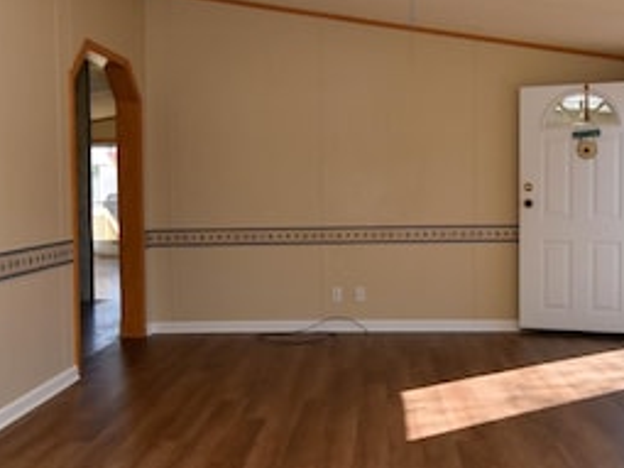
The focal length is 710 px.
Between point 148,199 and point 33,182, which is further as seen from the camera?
point 148,199

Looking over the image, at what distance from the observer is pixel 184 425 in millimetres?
3625

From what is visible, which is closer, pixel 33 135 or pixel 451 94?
pixel 33 135

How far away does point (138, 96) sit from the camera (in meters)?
5.59

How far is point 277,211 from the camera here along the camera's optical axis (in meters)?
5.83

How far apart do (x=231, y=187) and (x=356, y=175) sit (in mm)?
1020

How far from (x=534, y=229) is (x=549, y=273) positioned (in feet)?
1.20

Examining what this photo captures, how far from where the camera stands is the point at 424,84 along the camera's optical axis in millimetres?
5696

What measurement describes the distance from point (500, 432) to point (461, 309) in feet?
8.11

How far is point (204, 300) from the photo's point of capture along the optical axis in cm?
590

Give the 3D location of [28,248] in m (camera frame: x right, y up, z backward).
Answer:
(-1.48, -0.07, -3.87)

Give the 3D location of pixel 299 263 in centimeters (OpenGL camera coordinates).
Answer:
(-8, -24, -586)

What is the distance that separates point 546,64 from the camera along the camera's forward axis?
566cm

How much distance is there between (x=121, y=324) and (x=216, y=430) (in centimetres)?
262

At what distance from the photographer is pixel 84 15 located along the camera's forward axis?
456cm

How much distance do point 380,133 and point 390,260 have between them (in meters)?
1.05

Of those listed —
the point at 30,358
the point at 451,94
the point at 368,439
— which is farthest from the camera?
the point at 451,94

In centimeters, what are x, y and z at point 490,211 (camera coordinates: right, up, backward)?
(149, 18, -574)

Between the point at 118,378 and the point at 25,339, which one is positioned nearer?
the point at 25,339

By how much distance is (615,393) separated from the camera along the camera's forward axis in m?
3.93

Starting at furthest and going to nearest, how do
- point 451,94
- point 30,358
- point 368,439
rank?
point 451,94 → point 30,358 → point 368,439

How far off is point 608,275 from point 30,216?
402 cm

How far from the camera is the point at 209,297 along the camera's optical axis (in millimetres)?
5894
